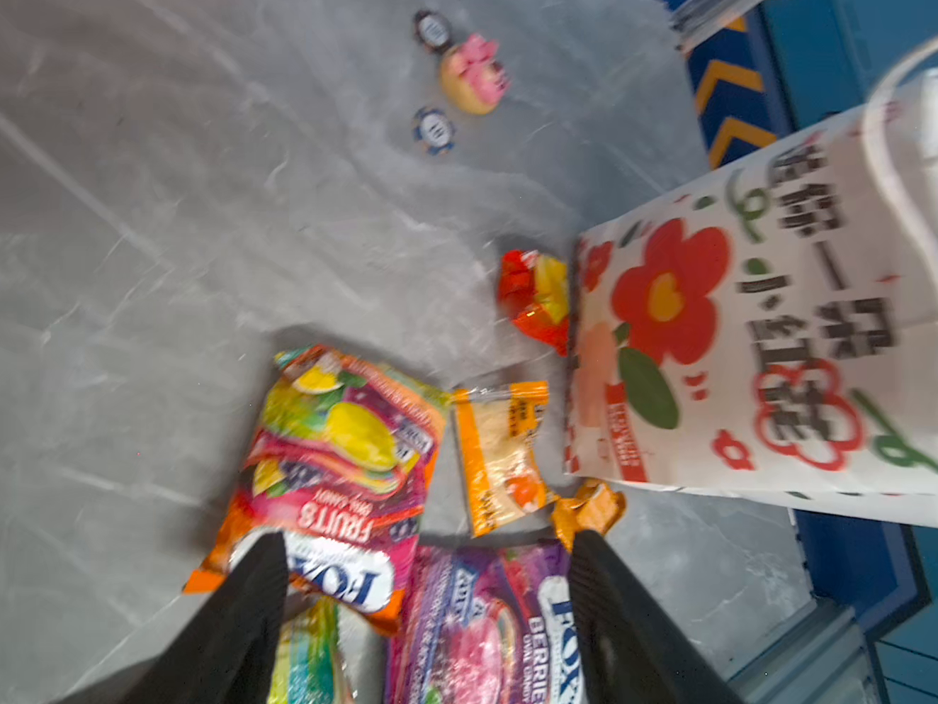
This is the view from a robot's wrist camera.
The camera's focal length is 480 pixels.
[request] Gripper frame: the purple packet located at x=482, y=660's up/down offset from the tool axis? Answer in meters.
[reply] down by 0.240 metres
[request] Horizontal alignment with the purple packet located at x=482, y=660 requires moving which way, left or right?
[reply] right
[request] Forward distance along the approach axis, fingertips to the purple packet located at x=482, y=660? Answer in meters.
[reply] 0.107 metres
